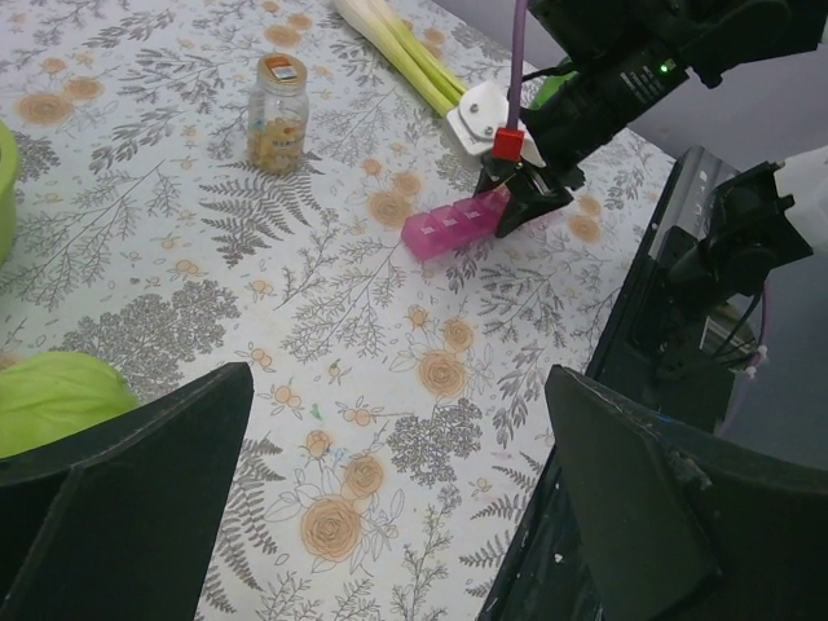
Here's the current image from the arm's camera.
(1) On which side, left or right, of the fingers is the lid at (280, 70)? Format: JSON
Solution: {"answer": "left"}
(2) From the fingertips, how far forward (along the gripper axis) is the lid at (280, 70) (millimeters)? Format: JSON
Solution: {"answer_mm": 323}
